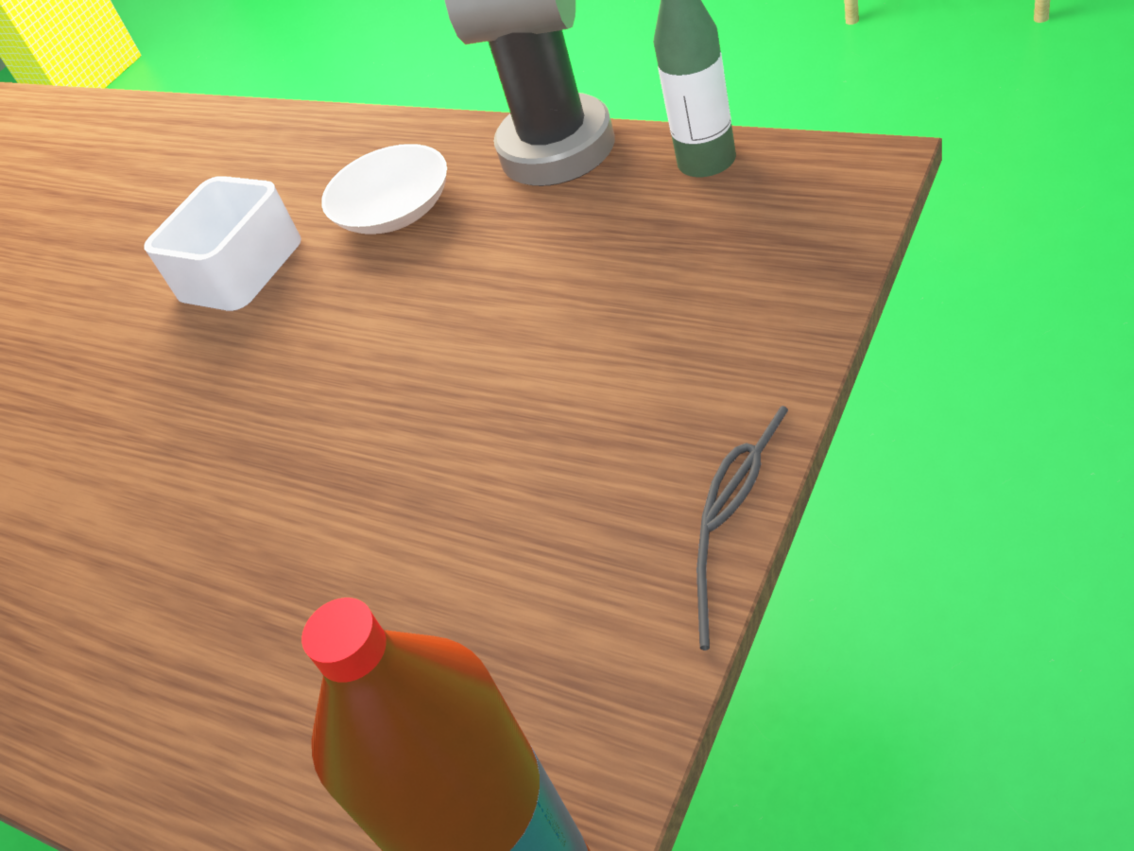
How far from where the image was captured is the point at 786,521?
81.1 cm

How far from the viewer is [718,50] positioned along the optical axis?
102.7 cm

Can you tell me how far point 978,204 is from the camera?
6.318ft

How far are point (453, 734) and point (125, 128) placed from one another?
4.111ft

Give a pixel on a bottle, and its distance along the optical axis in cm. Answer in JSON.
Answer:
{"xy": [424, 742], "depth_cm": 46.8}

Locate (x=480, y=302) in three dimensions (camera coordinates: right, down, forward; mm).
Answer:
(-82, -118, 1060)

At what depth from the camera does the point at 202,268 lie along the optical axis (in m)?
1.106

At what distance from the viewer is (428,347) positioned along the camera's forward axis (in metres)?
1.034

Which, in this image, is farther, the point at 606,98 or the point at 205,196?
the point at 606,98

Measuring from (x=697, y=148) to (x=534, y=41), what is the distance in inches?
7.40

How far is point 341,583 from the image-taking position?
0.870 m

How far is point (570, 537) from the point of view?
0.847 meters

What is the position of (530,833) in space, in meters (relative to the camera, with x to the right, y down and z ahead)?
(-0.018, 0.199, 0.543)

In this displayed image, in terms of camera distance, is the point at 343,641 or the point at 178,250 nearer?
the point at 343,641

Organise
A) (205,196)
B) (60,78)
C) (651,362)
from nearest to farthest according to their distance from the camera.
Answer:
(651,362) → (205,196) → (60,78)

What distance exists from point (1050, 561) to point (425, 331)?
0.896 metres

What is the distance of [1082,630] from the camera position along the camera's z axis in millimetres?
1371

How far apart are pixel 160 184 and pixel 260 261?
0.297 m

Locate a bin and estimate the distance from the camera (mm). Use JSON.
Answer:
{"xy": [236, 255], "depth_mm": 1120}
